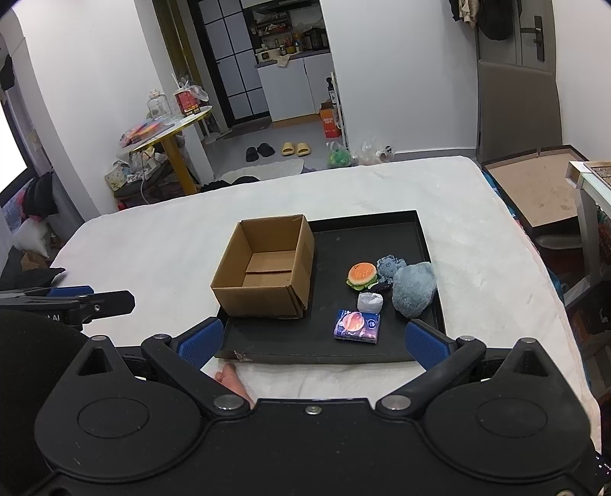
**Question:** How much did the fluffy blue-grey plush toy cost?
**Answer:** The photo can't show what the toy cost, so I can't tell.

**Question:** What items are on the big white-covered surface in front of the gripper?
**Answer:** There is a black tray, an open cardboard box, a fluffy blue-grey toy, a toy that looks like a burger, a small white item, and a blue and pink packet.

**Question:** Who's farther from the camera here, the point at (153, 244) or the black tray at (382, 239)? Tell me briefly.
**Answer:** the point at (153, 244)

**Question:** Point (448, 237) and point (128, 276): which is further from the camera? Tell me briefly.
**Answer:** Point (128, 276).

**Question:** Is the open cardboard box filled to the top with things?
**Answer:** No, it looks empty.

